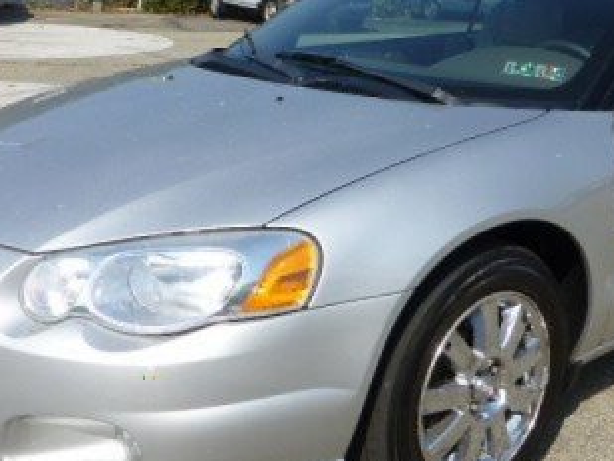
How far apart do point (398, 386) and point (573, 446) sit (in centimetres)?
94

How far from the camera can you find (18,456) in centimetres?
262

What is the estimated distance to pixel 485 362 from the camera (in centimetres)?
296

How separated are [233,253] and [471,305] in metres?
0.64

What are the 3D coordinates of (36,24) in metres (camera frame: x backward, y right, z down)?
(-19.41, -4.44, -3.39)

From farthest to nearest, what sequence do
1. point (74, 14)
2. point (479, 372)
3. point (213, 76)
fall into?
1. point (74, 14)
2. point (213, 76)
3. point (479, 372)

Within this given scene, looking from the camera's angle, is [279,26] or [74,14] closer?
[279,26]

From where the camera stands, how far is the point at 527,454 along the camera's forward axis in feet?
10.3

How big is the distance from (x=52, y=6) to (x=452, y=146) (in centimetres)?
2283

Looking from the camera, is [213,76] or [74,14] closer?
[213,76]

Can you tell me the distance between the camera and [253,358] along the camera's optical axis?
251cm

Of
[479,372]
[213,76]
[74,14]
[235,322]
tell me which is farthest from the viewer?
[74,14]

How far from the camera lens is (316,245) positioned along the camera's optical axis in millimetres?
2587

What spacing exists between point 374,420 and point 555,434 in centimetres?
95

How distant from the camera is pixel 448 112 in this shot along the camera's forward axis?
3.18m

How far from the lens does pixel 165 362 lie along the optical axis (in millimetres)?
2479

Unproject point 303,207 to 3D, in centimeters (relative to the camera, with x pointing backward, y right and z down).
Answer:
(-264, -1, -5)

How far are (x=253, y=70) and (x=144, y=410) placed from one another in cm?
156

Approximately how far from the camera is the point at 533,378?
312 cm

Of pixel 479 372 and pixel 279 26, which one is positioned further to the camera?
pixel 279 26

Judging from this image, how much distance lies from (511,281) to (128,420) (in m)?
1.02

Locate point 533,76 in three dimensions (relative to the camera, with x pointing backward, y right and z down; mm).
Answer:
(-3429, 673, -457)

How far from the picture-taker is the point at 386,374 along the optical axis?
8.95 feet
